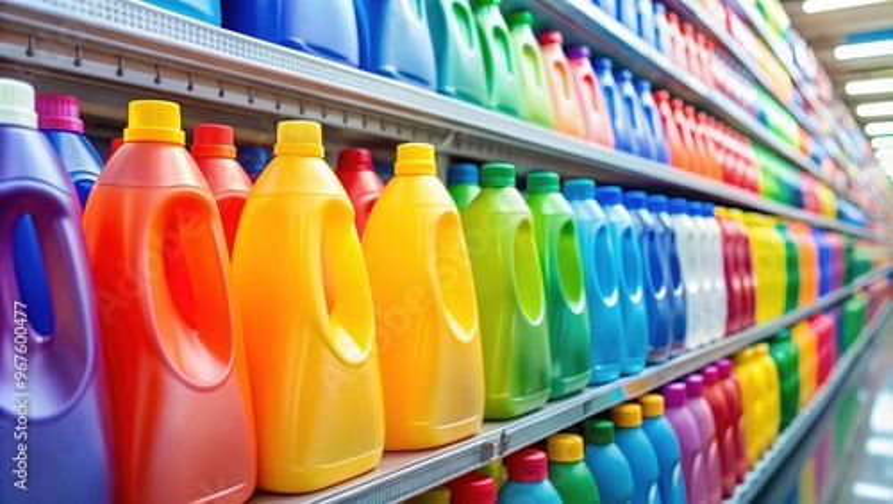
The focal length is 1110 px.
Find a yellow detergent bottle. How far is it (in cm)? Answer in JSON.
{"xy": [308, 322], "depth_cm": 92.3}
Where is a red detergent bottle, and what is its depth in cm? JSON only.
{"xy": [222, 174], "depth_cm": 99.6}
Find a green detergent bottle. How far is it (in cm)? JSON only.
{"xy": [508, 295], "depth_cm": 120.6}
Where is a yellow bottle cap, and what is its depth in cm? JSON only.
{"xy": [154, 122], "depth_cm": 86.4}
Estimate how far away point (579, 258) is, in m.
1.385
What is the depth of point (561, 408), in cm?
131.0
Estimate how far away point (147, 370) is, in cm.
82.7
